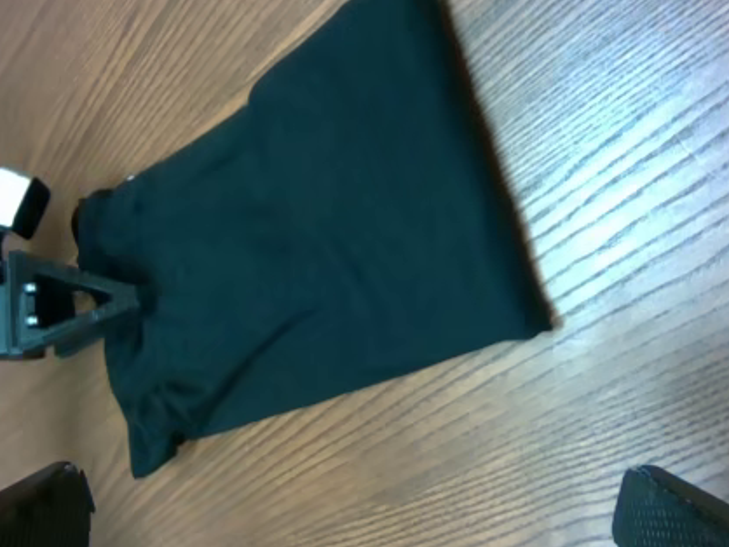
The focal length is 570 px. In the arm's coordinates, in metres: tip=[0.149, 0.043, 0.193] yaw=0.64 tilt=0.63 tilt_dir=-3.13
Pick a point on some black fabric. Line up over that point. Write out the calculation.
Black fabric: pixel (313, 239)
Going straight down, the gripper lands at: (575, 332)
Offset right in the image ≈ -0.147 m
Offset up in the image ≈ 0.044 m
Image right, in the arm's axes = (cos(yaw), sin(yaw)) = (cos(0.64), sin(0.64)) = (0.802, 0.597)
Image up, in the arm's axes = (-sin(yaw), cos(yaw)) = (-0.597, 0.802)
Move = offset right · image right + offset up · image up = -0.147 · (0.802, 0.597) + 0.044 · (-0.597, 0.802) = (-0.144, -0.052) m
Target = tip + move = (0.149, 0.043) + (-0.144, -0.052) = (0.005, -0.009) m
Distance to move = √((-0.144)² + (-0.052)²) = 0.153 m
Lined up before the move (within 0.02 m)? 0.153 ≥ 0.02, so no
